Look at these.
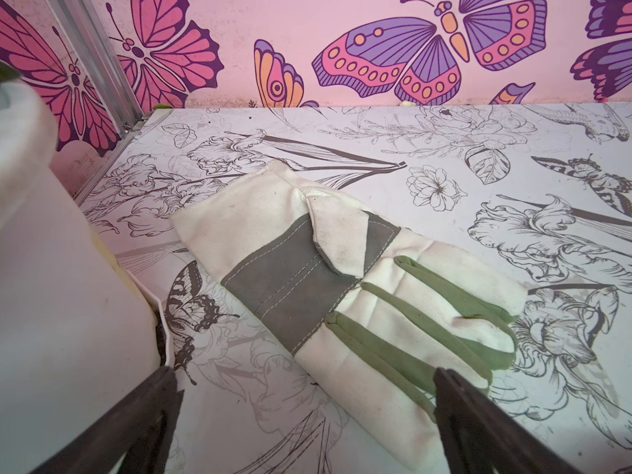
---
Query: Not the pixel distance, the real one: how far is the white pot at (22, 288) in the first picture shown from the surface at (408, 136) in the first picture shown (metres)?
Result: 0.351 m.
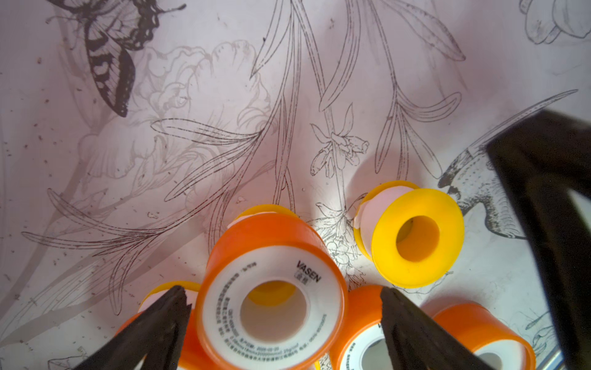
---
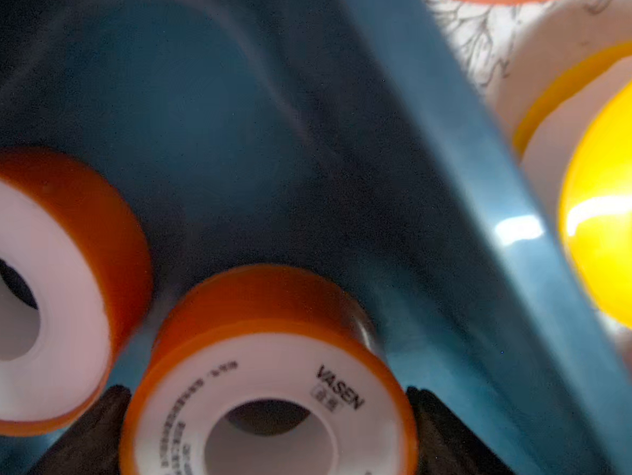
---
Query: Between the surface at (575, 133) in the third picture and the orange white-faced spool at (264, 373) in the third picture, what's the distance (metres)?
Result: 0.078 m.
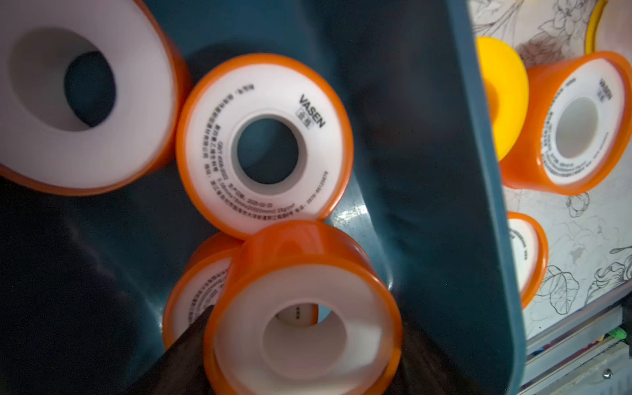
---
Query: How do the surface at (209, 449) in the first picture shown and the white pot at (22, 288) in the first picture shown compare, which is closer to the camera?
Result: The white pot at (22, 288) in the first picture shown.
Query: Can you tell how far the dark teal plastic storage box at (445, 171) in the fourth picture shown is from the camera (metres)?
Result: 0.075 m.
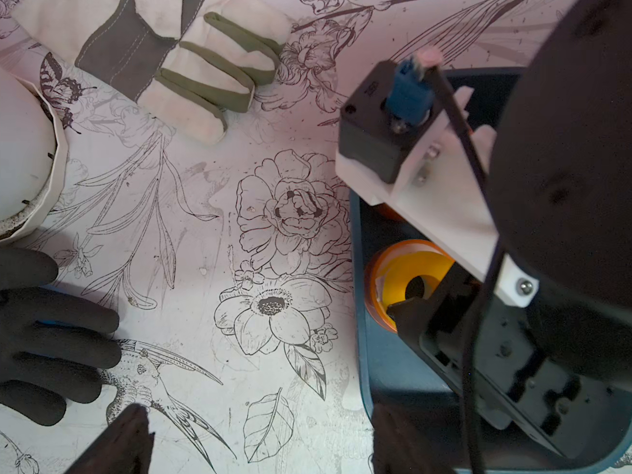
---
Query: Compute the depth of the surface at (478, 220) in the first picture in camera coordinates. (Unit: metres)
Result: 0.245 m.
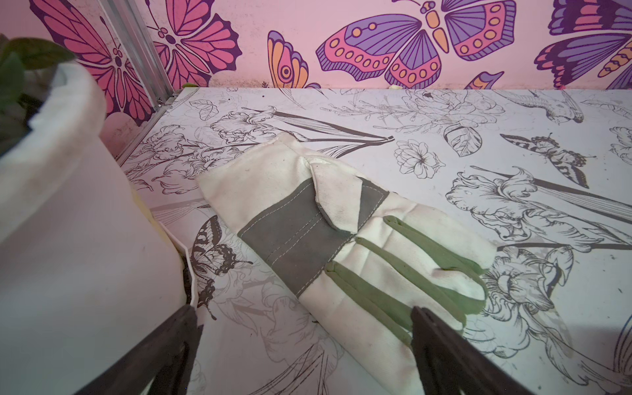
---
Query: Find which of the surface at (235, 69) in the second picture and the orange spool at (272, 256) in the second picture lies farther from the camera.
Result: The surface at (235, 69) in the second picture.
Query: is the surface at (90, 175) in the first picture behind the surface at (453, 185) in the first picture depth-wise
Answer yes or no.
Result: Yes.
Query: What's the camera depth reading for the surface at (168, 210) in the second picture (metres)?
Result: 0.127 m.
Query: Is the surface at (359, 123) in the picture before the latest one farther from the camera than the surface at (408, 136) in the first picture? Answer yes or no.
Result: No.
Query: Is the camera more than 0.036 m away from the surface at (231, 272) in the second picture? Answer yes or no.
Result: Yes.
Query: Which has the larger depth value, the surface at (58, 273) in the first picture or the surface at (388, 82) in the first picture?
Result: The surface at (388, 82) in the first picture.
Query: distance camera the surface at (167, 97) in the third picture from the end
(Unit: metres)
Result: 0.081 m.
